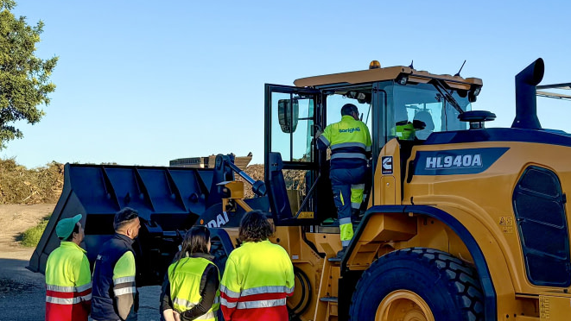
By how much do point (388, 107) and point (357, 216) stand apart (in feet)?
3.55

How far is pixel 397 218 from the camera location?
7.41 metres

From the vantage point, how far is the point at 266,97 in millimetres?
8303

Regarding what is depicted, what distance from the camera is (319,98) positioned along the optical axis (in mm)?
8361

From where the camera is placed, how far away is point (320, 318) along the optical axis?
794 cm

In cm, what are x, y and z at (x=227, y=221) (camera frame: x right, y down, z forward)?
(-61, 64, 865)

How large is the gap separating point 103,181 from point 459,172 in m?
5.73

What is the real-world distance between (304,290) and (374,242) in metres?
0.97

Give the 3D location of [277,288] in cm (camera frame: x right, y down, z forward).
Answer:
(-5, 91, 578)

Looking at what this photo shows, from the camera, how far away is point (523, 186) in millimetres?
6426

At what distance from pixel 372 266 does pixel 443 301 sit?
876mm

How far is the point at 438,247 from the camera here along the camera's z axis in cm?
731

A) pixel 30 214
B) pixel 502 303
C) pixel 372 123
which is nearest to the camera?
pixel 502 303

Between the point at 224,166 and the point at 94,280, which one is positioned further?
the point at 224,166

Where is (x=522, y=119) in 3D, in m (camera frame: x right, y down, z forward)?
(2.11, -0.36, 7.34)

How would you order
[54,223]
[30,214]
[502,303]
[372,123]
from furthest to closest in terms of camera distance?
[30,214] → [54,223] → [372,123] → [502,303]

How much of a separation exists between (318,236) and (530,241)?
2.33 m

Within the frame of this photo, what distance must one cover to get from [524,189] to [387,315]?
5.15 ft

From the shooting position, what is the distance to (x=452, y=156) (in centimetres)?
699

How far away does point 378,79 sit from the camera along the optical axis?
787 centimetres

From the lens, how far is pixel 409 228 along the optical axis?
24.5 ft

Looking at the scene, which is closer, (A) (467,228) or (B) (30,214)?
(A) (467,228)
